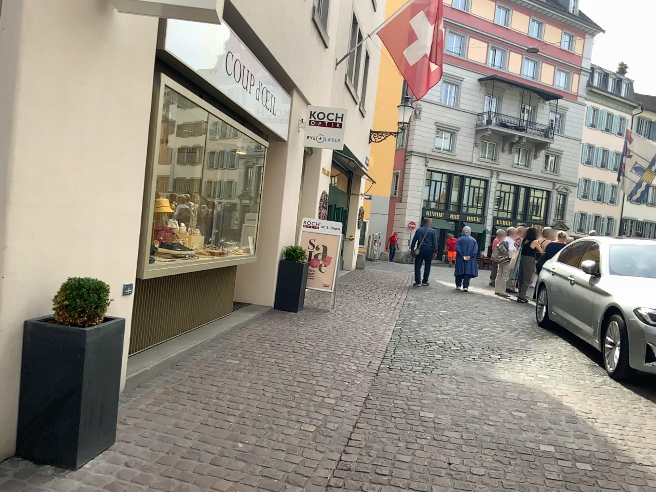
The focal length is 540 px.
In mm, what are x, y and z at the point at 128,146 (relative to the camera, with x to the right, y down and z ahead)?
(-1239, -637, 3467)

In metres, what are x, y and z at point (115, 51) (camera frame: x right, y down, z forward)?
(-1.23, -1.16, 3.23)

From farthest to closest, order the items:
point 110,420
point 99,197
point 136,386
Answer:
point 136,386
point 99,197
point 110,420

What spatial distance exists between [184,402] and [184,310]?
1.35 metres

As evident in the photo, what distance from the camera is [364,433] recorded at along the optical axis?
139 inches

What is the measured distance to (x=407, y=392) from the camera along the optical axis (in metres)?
4.46

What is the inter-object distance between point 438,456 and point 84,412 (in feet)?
6.50

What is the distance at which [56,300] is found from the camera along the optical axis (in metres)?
2.80

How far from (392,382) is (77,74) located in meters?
3.37

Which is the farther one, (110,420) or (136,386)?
(136,386)

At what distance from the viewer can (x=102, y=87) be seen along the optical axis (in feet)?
10.3

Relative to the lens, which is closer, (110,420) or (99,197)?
(110,420)

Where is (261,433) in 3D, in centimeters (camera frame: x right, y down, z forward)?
(-38, 115, 335)

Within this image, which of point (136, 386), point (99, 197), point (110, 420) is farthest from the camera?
point (136, 386)

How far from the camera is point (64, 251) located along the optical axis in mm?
2957

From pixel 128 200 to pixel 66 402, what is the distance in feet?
4.56

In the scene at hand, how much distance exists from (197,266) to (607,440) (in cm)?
337

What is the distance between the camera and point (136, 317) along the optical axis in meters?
4.30

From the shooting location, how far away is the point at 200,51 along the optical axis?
4605 mm

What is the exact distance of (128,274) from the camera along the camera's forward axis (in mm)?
3631

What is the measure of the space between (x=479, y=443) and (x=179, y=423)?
1880 mm

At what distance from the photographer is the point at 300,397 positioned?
410 cm
